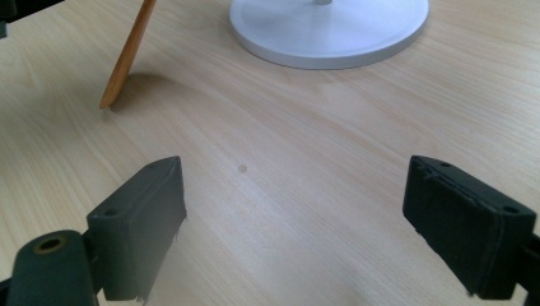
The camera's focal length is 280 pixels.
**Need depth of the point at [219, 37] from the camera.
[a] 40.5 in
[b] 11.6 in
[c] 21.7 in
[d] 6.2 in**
[b] 11.6 in

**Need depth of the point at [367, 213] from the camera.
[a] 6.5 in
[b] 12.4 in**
[a] 6.5 in

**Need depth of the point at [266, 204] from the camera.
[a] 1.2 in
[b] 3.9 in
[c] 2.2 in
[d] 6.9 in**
[d] 6.9 in

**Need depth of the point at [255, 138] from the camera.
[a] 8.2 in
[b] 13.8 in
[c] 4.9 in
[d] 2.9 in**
[a] 8.2 in

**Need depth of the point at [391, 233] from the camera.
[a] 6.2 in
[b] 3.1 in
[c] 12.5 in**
[a] 6.2 in

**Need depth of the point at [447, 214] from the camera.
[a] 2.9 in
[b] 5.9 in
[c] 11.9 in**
[a] 2.9 in

